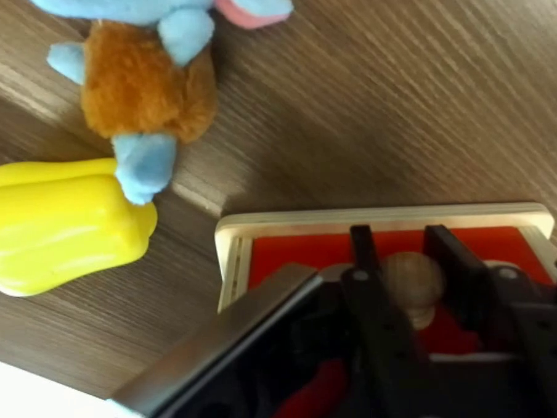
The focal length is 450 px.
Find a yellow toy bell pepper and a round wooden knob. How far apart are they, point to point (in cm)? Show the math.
Yellow toy bell pepper: pixel (52, 227), depth ≈ 15.7 cm
Round wooden knob: pixel (413, 278), depth ≈ 14.8 cm
Difference in the image plane ≈ 12.5 cm
Depth difference = 15.7 − 14.8 = 0.9 cm
Straight-line distance = √(difference in the image plane² + depth difference²) = √(12.5² + 0.9²) = 12.5 cm
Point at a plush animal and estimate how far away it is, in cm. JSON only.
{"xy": [140, 66], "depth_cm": 13.0}
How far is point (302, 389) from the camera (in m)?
0.119
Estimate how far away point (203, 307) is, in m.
0.239
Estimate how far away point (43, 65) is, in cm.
16.3
